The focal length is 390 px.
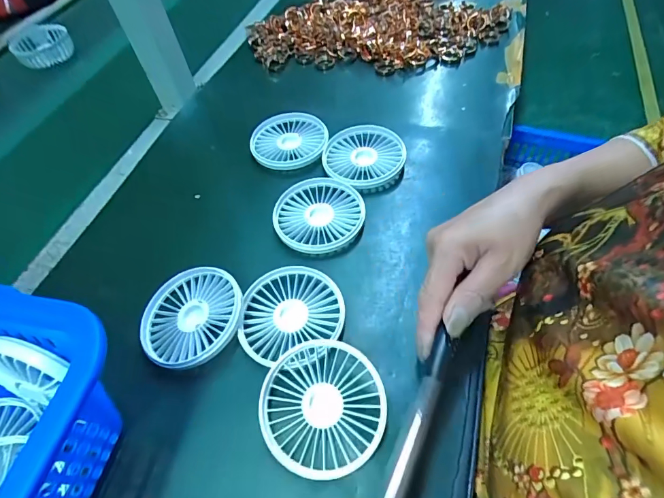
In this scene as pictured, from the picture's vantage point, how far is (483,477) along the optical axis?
11.30 inches

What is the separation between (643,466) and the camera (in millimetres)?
157

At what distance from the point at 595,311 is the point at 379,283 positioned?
16.7cm

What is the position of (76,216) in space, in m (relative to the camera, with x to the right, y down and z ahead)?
(-0.268, -0.035, 0.412)

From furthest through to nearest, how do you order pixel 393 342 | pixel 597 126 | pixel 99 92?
pixel 597 126 > pixel 99 92 > pixel 393 342

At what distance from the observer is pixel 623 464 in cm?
16.5

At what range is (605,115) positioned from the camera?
147.3 centimetres

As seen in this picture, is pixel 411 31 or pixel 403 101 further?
pixel 411 31

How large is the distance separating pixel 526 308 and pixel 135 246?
0.366m

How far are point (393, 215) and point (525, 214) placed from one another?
5.43 inches

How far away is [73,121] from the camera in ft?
2.590

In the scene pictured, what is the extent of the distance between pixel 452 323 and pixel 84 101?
0.809m

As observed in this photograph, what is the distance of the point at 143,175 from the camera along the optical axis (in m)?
0.447

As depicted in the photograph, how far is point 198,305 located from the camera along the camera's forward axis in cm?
33.2

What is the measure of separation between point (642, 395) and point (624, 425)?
16 mm

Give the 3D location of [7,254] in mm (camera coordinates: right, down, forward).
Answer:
(-850, 15, 1029)

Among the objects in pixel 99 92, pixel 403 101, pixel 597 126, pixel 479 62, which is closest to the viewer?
pixel 403 101

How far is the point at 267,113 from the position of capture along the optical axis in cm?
45.8

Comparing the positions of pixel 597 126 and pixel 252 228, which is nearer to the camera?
pixel 252 228

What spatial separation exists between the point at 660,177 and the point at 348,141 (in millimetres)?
286

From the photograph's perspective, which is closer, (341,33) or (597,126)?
(341,33)

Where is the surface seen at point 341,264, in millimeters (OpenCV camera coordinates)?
(8, 14, 360)

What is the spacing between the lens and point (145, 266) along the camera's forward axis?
40.3cm
